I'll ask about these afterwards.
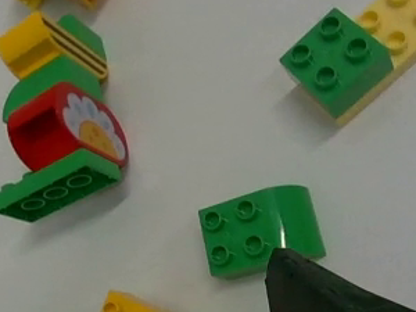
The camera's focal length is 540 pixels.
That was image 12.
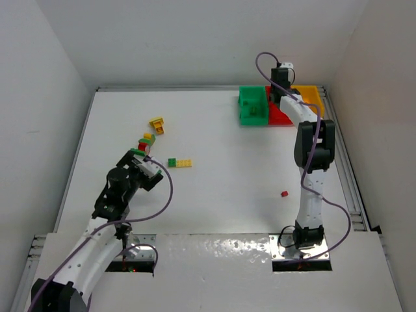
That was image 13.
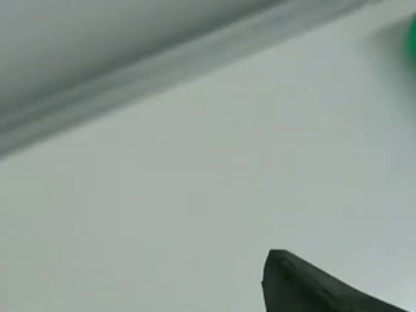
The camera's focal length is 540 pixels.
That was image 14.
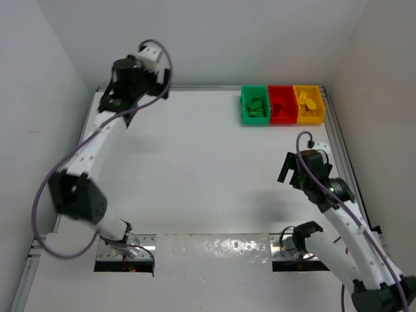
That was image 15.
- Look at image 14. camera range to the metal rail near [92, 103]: 56.2 cm
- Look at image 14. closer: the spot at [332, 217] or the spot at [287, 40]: the spot at [332, 217]
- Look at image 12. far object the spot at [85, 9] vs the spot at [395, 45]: the spot at [85, 9]
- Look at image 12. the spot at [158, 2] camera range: 32.6 cm
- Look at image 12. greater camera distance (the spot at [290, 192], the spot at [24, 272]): the spot at [24, 272]
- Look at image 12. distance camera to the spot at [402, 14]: 25.1 cm
